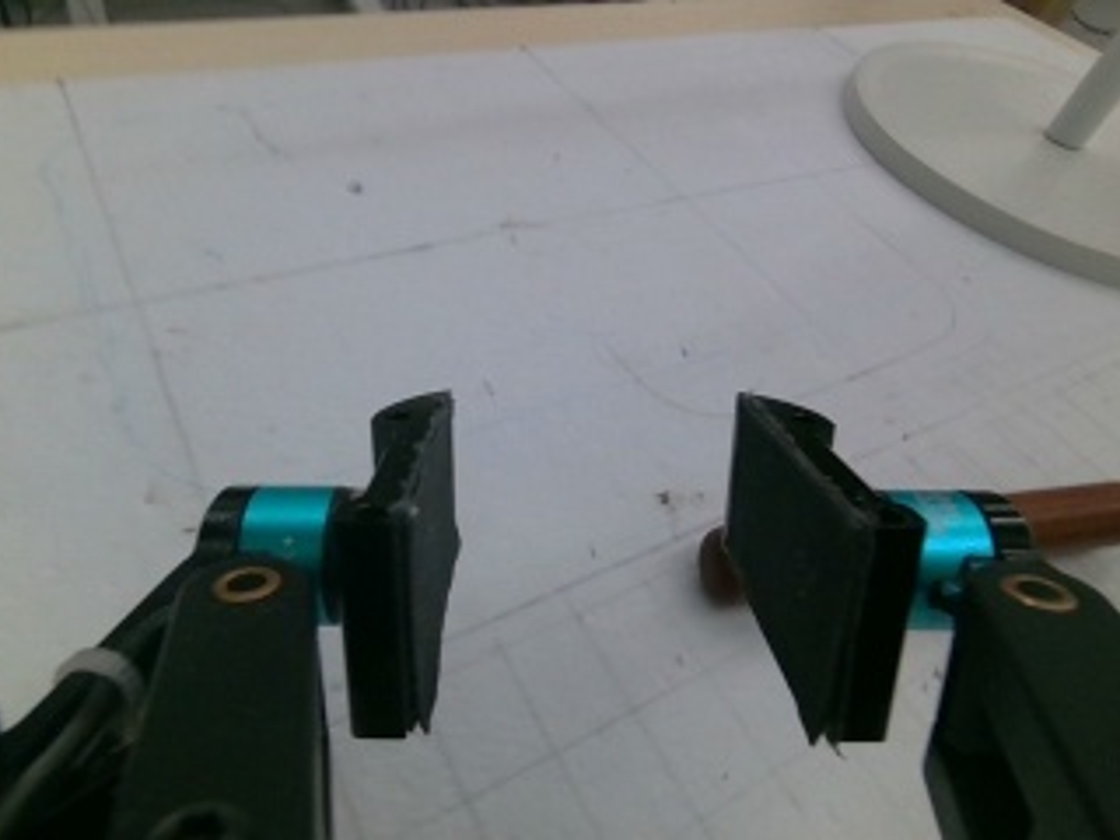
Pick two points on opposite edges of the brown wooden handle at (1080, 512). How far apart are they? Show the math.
True size ≈ 1.5 cm
Edges: (1078, 489), (1085, 548)
Size in pixels = sqrt((1085 - 1078)^2 + (548 - 489)^2) = 59 px
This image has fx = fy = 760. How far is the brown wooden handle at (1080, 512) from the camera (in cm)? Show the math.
Depth = focal length * true size / size in pixels = 760 * 1.5 / 59 = 19.3 cm
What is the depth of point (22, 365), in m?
0.195
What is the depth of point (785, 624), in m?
0.086
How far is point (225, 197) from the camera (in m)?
0.254
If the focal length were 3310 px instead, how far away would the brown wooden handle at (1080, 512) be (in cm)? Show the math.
Depth = focal length * true size / size in pixels = 3310 * 1.5 / 59 = 84.2 cm
